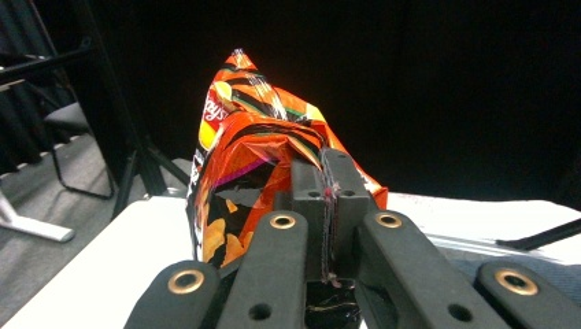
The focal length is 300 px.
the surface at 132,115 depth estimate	135 centimetres
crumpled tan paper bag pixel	can't see any crumpled tan paper bag
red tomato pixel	red tomato not visible
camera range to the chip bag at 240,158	12 centimetres
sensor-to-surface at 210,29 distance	118 centimetres
